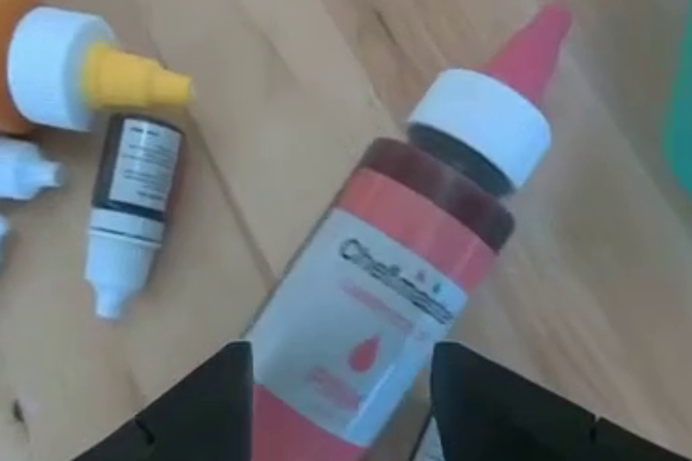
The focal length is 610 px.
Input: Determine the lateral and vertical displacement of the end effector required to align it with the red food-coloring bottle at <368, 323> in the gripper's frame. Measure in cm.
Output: right: 0.5; up: 0.5
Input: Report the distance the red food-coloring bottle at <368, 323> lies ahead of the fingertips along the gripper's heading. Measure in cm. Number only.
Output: 0.6
